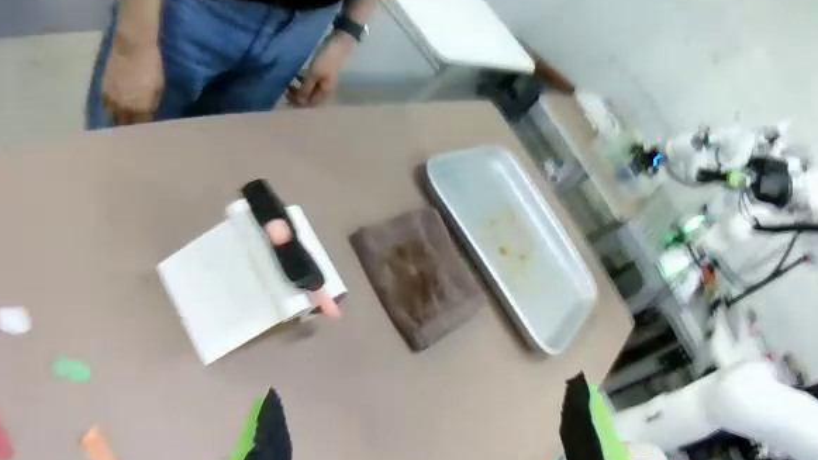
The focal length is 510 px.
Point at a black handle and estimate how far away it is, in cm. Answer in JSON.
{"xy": [287, 258], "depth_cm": 35.3}
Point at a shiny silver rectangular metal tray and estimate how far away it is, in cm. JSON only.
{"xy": [541, 294], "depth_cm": 82.3}
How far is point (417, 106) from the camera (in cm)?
89.3
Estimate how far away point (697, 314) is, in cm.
187.5
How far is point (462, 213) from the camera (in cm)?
79.3
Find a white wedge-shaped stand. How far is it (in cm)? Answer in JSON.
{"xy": [221, 300], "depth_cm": 42.5}
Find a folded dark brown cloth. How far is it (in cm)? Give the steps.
Pixel: (416, 276)
Edges: (387, 219), (451, 331)
Size in pixels = sqrt((451 - 387)^2 + (331 - 219)^2) = 129 px
Actual size ≈ 16.4 cm
Depth = focal length * actual size / size in pixels = 510 * 16.4 / 129 = 64.8 cm
